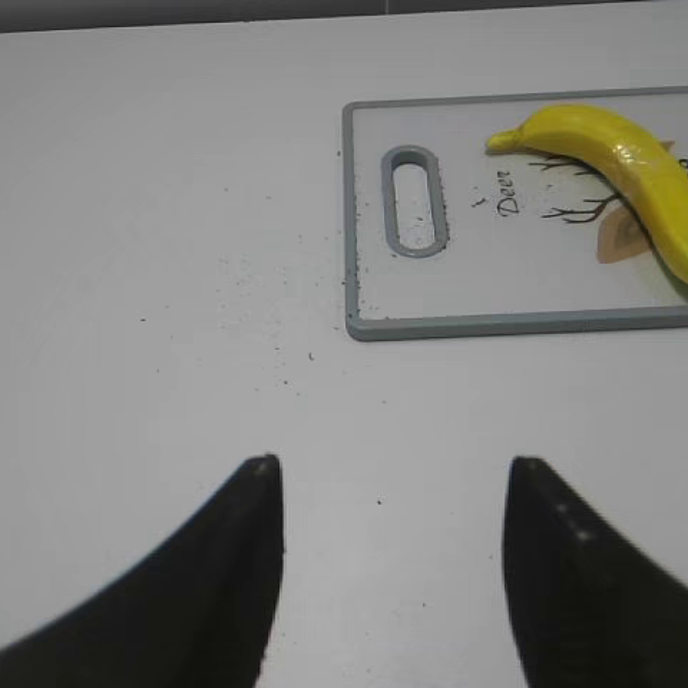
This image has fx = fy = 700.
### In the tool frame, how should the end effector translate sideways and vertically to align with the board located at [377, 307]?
6 mm left; 66 mm down.

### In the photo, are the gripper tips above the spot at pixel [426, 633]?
Yes.

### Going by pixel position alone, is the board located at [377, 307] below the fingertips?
No.

